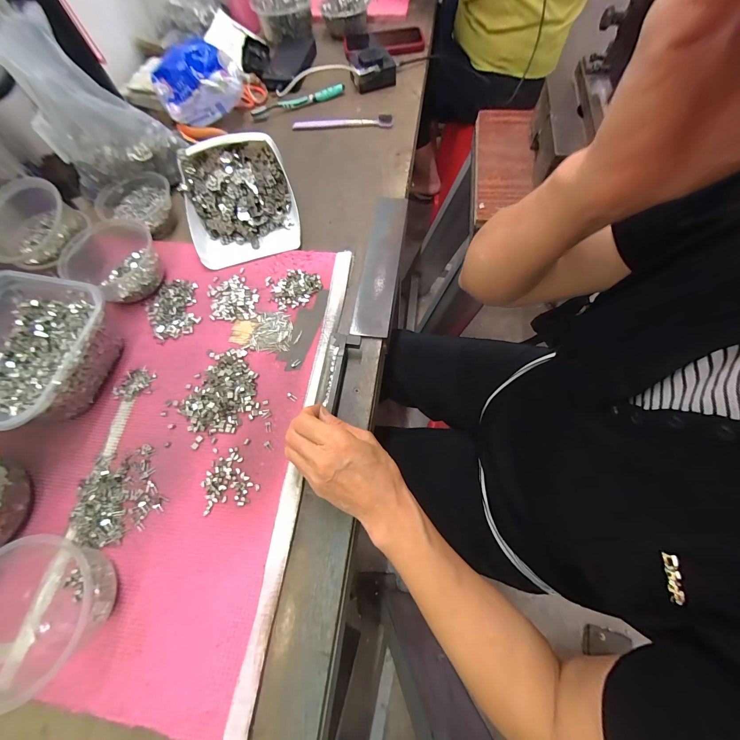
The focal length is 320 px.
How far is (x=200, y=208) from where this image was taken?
1.560 feet

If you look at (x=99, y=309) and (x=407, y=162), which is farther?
(x=407, y=162)

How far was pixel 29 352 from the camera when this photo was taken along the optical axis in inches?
15.97

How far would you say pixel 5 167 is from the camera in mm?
449

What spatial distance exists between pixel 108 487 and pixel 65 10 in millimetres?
723

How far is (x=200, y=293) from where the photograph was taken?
1.459 feet

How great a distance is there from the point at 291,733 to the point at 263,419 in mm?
274

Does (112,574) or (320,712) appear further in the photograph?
(112,574)

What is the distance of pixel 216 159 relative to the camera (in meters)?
0.460

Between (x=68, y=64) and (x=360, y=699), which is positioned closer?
(x=68, y=64)

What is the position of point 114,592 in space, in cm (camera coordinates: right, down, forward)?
(-24.5, 21.3, 30.7)

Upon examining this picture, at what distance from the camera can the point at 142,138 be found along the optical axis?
0.484 m

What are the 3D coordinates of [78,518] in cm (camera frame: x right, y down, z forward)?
(-30.4, 15.4, 33.4)

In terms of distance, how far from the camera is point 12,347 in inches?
15.73

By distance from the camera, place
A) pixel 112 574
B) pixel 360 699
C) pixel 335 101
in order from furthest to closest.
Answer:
1. pixel 360 699
2. pixel 335 101
3. pixel 112 574

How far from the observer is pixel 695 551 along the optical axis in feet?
0.548

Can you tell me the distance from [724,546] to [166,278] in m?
0.587

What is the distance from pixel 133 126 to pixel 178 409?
435 mm

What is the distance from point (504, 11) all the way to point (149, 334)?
1.056m

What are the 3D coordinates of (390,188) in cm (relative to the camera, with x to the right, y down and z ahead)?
(3.3, -29.2, 51.7)

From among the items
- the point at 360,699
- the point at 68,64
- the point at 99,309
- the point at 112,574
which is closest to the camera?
the point at 112,574

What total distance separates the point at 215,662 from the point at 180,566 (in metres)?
0.089

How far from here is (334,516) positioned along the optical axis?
34.1 centimetres
